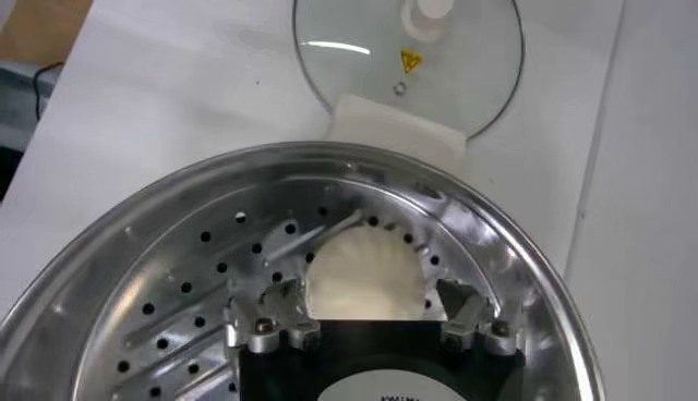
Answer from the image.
between the spot at (488, 97) and the spot at (60, 182) which is further from camera The spot at (488, 97) sits farther back.
Can you tell how far the spot at (93, 39) is from the camera? 370 mm or so.
What distance is the spot at (552, 252) from the camera at? Estimated at 438 mm.
depth of the spot at (74, 283) It's 167 mm away.
What's the camera's distance to the spot at (307, 97)? It's 402 mm away.
Guess how far the spot at (57, 134) is from the lens. Roughly 355 mm.
For the log: distance between the spot at (488, 97) and the spot at (552, 252)? About 207 mm, straight-line.
